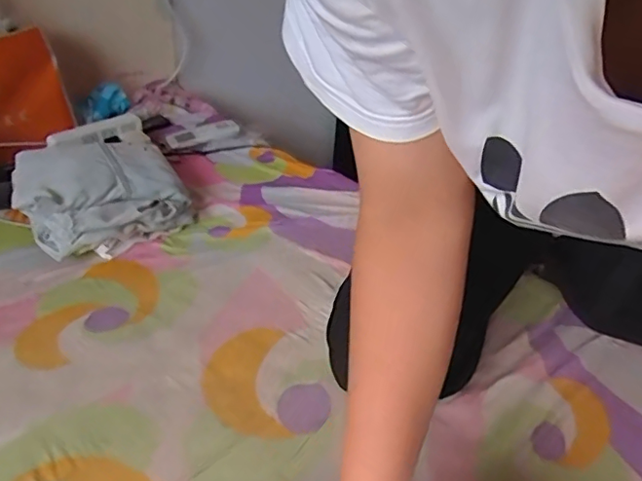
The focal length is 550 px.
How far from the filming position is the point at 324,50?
35.1 centimetres

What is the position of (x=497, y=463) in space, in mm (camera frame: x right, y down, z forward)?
(184, 233, 582)

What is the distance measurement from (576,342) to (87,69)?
110.0 cm

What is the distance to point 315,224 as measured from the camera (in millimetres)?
939

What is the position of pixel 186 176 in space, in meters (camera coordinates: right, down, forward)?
(-0.264, -0.125, 1.079)

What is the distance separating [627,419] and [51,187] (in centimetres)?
83.5

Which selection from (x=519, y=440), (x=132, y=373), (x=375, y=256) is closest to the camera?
(x=375, y=256)

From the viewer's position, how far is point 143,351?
70.5cm

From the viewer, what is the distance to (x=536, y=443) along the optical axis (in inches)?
23.97

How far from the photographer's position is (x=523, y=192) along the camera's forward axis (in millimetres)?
327

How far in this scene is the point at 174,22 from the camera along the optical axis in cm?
134.3

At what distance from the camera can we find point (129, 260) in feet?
2.859

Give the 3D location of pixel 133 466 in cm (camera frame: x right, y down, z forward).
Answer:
(-19.5, 23.6, 57.1)

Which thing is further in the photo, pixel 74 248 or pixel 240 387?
pixel 74 248

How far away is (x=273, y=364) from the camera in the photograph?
0.694 m

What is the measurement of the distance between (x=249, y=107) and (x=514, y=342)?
42.59 inches

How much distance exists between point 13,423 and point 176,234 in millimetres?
396

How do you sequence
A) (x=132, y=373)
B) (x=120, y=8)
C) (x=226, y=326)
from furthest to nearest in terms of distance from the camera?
(x=120, y=8), (x=226, y=326), (x=132, y=373)

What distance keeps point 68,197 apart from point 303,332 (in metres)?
0.407

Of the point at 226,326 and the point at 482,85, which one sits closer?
the point at 482,85

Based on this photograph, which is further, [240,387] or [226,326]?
[226,326]

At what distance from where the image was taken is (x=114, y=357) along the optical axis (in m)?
0.693

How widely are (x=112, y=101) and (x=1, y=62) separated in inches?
9.44
